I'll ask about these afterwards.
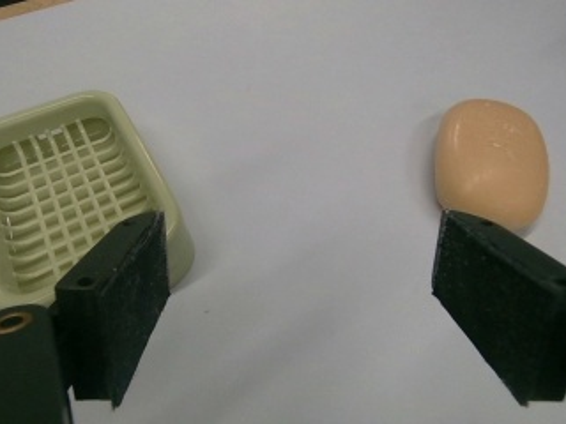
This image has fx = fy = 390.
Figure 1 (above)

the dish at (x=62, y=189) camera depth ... 195 millimeters
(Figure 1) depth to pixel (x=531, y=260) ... 76 millimeters
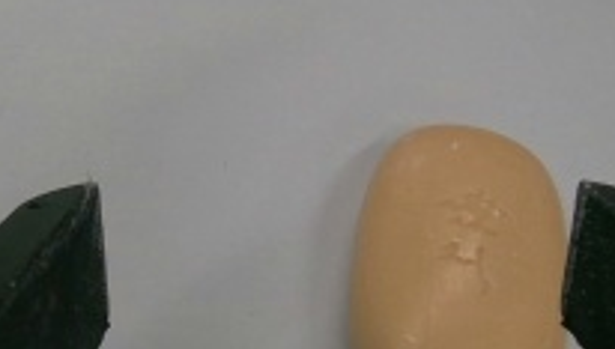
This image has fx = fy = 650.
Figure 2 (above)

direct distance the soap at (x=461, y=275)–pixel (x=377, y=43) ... 109 millimeters
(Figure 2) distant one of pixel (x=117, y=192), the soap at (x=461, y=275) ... pixel (x=117, y=192)
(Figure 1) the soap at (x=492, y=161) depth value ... 202 millimeters
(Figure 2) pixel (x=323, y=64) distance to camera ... 237 millimeters
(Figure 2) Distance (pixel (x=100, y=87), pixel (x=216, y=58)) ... 43 millimeters
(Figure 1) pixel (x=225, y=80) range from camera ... 273 millimeters
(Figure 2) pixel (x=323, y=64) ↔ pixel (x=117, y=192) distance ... 88 millimeters
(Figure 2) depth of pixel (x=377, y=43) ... 245 millimeters
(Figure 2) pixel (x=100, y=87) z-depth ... 225 millimeters
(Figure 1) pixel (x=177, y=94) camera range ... 262 millimeters
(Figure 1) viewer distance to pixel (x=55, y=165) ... 203 millimeters
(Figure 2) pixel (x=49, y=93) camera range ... 221 millimeters
